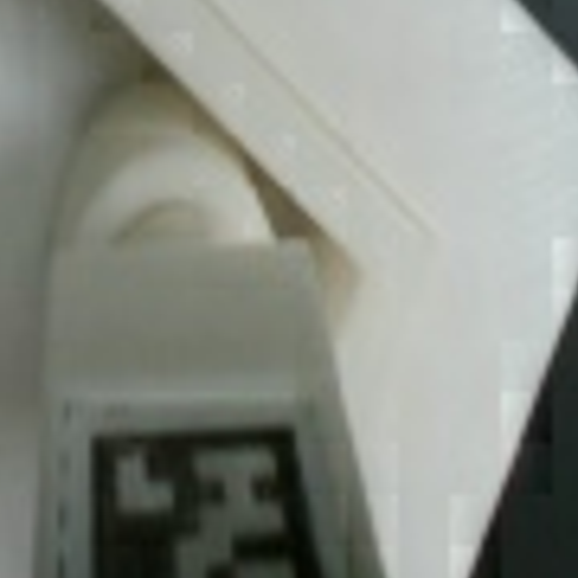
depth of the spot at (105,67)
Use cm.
14.8 centimetres
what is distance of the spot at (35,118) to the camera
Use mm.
148 millimetres
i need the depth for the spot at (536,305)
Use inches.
5.6 inches
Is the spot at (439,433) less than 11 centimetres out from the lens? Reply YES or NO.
NO
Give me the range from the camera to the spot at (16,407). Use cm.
15.4 centimetres
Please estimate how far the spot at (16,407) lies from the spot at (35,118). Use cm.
2.6 centimetres
